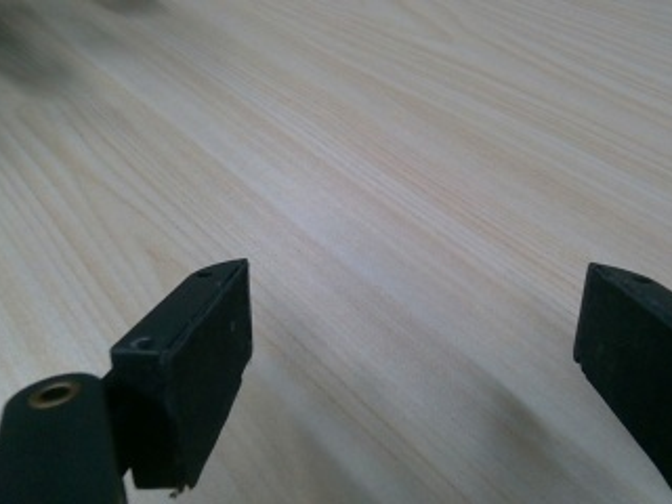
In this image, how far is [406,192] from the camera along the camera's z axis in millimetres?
157

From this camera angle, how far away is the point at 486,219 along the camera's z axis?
0.487ft

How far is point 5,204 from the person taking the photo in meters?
0.160

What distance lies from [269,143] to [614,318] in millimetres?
132

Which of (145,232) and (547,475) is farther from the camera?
(145,232)

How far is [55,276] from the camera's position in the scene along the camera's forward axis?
0.464ft

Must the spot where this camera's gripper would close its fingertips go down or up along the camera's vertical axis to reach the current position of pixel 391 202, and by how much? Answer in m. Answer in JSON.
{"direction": "up", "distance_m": 0.023}

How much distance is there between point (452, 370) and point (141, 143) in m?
0.139

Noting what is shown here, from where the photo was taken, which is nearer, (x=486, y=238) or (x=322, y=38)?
(x=486, y=238)

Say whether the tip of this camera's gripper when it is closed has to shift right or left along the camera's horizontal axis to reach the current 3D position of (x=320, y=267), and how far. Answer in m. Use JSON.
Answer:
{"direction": "left", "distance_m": 0.022}

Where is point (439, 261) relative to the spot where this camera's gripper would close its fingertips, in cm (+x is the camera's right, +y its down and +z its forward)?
(1.5, -0.4, 2.7)

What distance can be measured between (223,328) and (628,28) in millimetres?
257

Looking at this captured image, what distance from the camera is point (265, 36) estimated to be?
0.730 feet

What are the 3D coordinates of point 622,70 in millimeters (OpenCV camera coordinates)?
(132, -84, 200)

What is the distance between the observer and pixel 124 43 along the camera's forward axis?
0.222 m

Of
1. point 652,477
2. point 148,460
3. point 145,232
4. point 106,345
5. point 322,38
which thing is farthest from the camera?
point 322,38

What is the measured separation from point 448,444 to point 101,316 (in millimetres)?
100

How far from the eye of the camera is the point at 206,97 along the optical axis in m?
0.193

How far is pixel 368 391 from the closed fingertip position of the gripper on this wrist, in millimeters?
30

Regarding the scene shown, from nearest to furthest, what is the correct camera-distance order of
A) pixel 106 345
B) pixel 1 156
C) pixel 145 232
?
pixel 106 345 < pixel 145 232 < pixel 1 156

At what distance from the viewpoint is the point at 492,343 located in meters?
0.122

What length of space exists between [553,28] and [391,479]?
22.7 centimetres

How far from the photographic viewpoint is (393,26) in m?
0.226

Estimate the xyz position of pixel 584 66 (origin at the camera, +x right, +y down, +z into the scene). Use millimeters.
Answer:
(115, -86, 202)

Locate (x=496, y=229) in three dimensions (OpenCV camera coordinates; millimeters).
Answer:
(52, -7, 145)

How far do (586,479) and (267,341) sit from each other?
85mm

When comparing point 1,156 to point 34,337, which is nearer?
point 34,337
